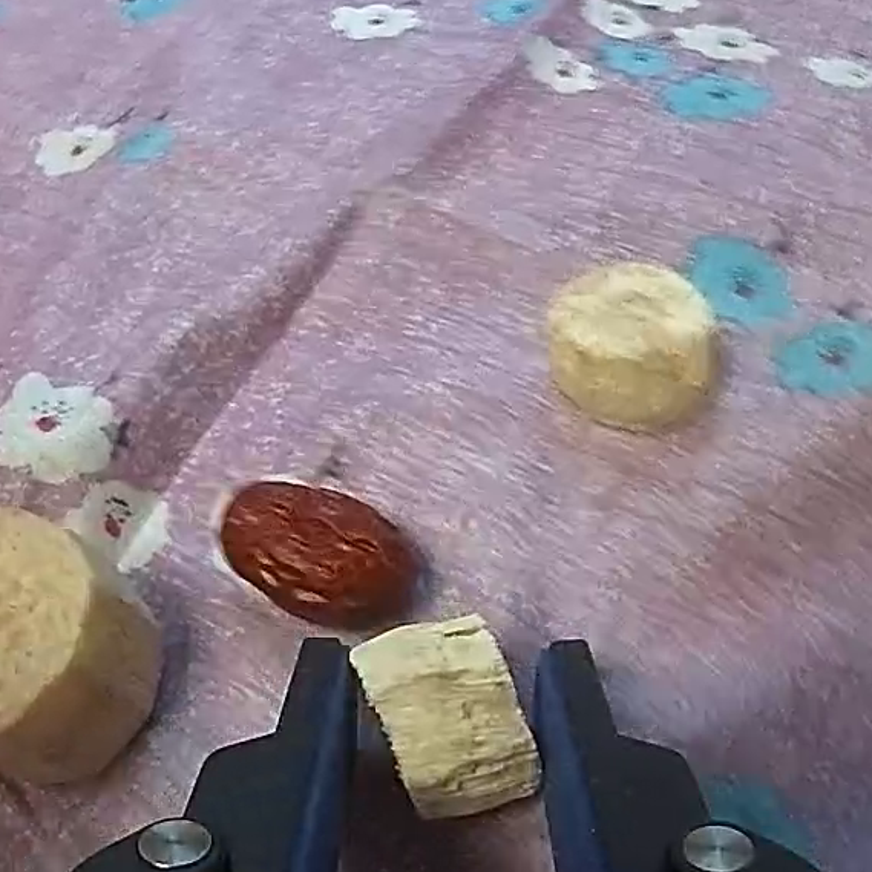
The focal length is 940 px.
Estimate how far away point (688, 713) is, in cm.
12.4
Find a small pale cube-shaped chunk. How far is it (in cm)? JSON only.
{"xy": [449, 733], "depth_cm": 10.9}
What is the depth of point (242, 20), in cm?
26.3
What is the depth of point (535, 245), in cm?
18.4
